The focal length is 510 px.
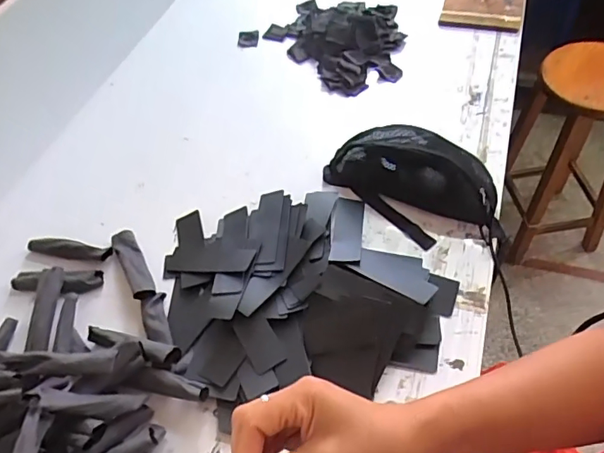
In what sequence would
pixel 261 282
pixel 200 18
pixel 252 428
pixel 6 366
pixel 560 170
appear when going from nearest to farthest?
1. pixel 252 428
2. pixel 6 366
3. pixel 261 282
4. pixel 200 18
5. pixel 560 170

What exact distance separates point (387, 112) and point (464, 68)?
7.89 inches

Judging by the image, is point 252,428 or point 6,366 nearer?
point 252,428

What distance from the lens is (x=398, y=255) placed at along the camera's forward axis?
0.794m

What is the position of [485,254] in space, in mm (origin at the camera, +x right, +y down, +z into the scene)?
(287, 43, 783)

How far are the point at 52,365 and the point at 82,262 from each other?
0.238m

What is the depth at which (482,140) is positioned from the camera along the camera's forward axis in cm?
94.3

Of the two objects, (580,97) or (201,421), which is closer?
(201,421)

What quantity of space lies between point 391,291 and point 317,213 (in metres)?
0.210

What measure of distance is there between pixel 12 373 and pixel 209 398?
0.778 ft

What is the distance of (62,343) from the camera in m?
0.749

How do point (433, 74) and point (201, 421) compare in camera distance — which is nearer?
point (201, 421)

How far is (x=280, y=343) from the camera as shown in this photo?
711mm

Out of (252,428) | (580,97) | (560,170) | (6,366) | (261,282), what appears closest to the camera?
(252,428)

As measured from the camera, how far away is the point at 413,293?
0.719 m

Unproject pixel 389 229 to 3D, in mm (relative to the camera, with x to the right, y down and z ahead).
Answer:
(146, 6, 835)

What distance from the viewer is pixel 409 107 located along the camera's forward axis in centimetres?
116.3

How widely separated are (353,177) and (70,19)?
62.3 centimetres

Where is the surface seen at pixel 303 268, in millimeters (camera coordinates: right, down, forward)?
(3, 65, 778)

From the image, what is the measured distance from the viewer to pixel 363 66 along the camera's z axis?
3.544 ft

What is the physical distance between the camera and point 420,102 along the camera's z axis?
1.123 m

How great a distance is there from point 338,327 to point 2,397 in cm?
41.0

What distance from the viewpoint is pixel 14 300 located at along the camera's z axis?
831mm
